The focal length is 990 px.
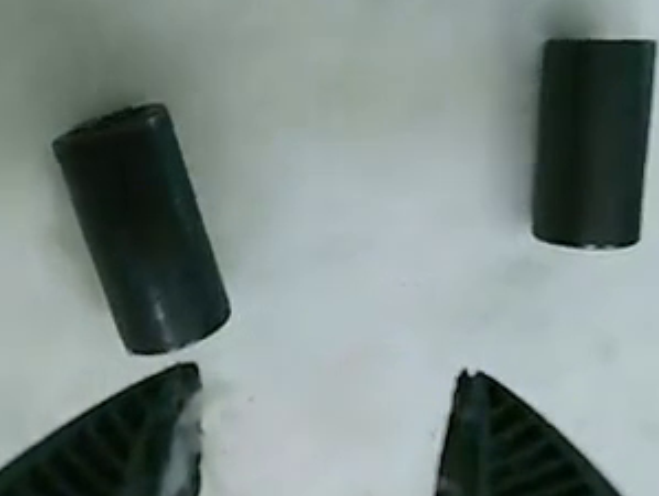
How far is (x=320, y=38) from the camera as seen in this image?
16.7 cm

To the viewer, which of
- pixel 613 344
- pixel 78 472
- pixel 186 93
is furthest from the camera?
pixel 613 344

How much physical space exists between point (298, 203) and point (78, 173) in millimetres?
43

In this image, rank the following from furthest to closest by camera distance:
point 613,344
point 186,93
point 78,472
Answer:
point 613,344, point 186,93, point 78,472

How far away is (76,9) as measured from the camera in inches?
5.95

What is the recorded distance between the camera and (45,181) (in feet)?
0.507

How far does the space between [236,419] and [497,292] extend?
0.180 ft

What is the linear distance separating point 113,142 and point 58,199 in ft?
0.065

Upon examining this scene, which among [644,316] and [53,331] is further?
[644,316]

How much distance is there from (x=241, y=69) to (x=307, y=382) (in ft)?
0.188

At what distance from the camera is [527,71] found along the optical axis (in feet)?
0.601

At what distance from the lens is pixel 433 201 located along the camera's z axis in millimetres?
181

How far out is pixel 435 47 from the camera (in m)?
0.175

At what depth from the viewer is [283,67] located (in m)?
0.166

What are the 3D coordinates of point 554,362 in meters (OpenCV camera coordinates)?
(0.044, 0.022, 0.199)

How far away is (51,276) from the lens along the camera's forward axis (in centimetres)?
15.8

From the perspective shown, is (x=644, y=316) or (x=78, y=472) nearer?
(x=78, y=472)

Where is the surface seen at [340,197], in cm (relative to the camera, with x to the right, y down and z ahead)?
(0.2, -0.9, 17.4)

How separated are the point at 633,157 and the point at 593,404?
55 mm

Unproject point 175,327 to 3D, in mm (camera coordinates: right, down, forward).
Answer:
(-24, 12, 150)

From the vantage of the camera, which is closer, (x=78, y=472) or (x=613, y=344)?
(x=78, y=472)

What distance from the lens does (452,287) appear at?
18.7cm

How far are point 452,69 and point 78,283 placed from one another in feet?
0.246
